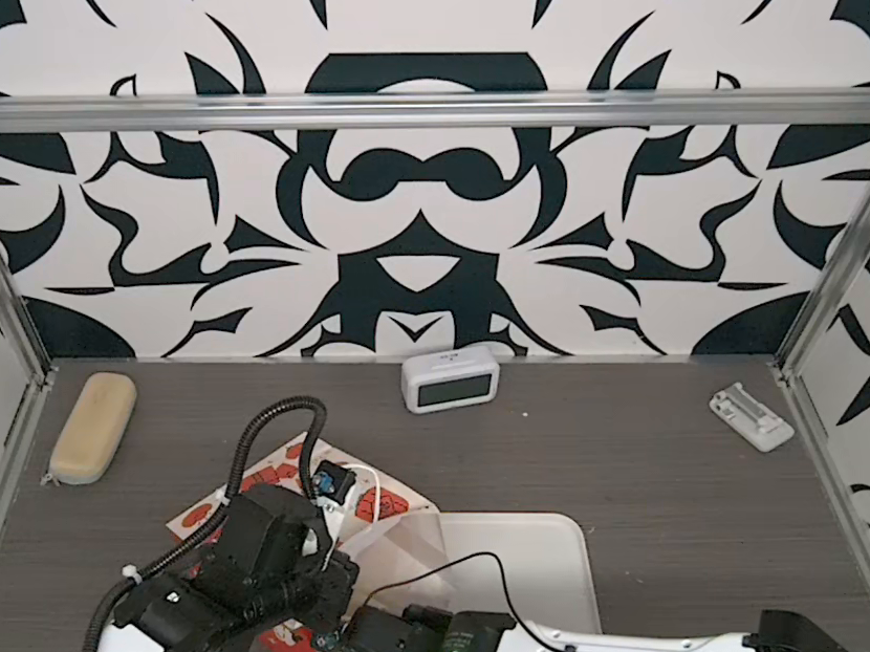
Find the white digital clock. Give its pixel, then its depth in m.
(443, 381), 1.130 m
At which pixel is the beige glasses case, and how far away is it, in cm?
(89, 436), 110.3 cm
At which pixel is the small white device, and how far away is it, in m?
(740, 408), 1.162 m
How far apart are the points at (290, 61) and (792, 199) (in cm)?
67.6
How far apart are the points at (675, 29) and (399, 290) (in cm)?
47.7
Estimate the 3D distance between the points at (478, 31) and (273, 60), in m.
0.24
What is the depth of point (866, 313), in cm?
111.0
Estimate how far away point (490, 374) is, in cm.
113.9
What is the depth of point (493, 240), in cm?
111.8
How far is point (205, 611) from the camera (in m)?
0.56
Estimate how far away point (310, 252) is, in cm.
113.7
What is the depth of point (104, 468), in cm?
107.4
